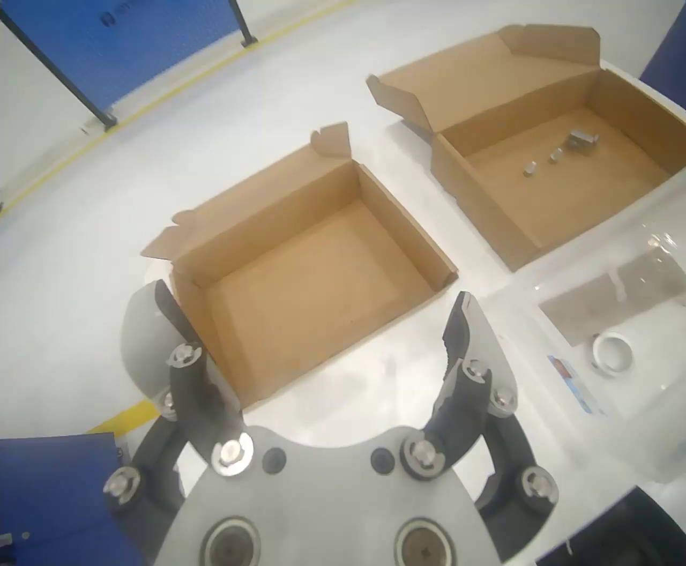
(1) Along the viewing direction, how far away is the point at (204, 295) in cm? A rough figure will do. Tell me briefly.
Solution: The depth is 41 cm.
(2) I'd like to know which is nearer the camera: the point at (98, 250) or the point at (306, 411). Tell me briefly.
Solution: The point at (306, 411), by the look of it.
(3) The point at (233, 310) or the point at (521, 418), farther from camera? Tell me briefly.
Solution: The more distant is the point at (233, 310).
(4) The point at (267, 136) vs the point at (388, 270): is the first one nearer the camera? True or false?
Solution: false
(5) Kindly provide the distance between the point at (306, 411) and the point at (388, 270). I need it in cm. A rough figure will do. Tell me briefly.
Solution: Roughly 21 cm in a straight line.
